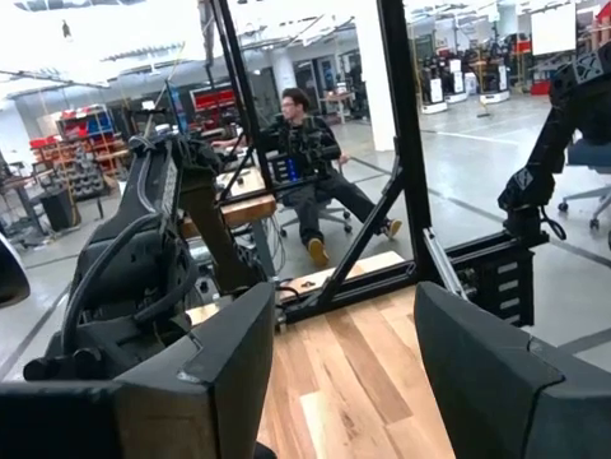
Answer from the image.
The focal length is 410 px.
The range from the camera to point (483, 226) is 3073 mm.
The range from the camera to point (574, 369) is 62 mm.
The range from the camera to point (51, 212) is 5451 mm.
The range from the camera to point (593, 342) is 1770 mm.
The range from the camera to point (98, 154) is 5416 mm.
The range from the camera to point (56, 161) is 5314 mm.
